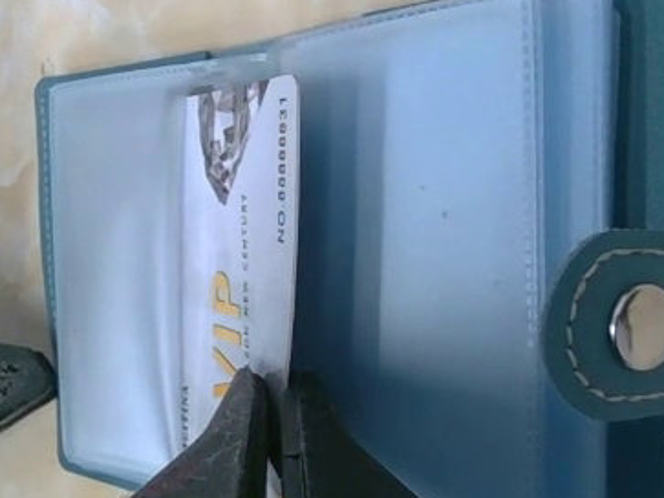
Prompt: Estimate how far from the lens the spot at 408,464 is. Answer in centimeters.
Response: Approximately 13.5 centimeters

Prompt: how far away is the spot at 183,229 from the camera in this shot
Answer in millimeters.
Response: Approximately 167 millimeters

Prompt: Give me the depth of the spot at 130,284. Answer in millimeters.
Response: Approximately 183 millimeters

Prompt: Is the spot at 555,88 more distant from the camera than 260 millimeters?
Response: No

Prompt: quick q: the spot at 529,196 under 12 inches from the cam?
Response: Yes

